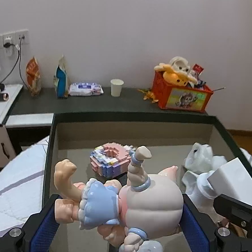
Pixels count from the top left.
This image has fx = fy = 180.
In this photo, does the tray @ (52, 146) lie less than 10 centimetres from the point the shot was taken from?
No

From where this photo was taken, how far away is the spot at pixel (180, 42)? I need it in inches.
39.5 inches

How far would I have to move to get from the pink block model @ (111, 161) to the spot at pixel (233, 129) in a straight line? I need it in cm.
185.9 centimetres

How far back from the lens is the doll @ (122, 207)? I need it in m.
0.088 metres

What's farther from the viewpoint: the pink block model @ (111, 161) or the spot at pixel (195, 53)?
The spot at pixel (195, 53)

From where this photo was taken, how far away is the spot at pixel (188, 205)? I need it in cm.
9.2 centimetres

